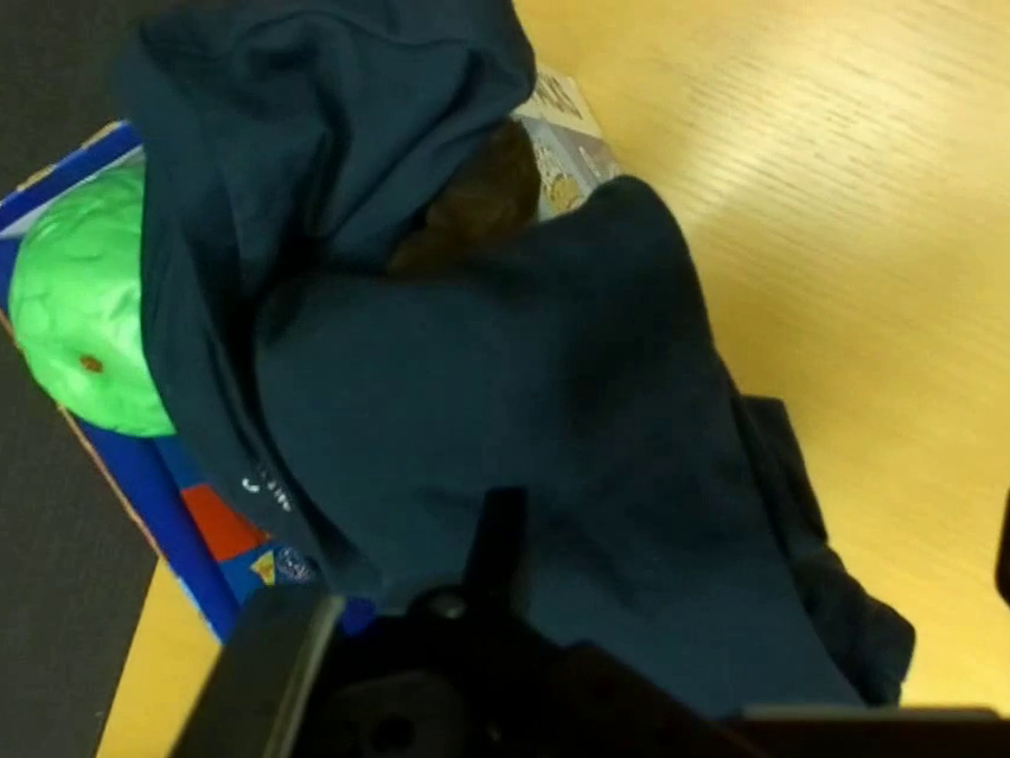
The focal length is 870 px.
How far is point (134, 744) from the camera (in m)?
0.59
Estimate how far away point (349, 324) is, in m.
0.17
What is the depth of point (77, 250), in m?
0.23
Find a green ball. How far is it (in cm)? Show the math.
Pixel: (75, 286)
Edge pixels: (70, 190), (97, 425)
Size in the image = √((97 − 70)² + (425 − 190)²) = 237 px
Real size ≈ 6.7 cm
Distance = focal length × real size ÷ size in the image = 870 × 6.7 ÷ 237 = 24.6 cm
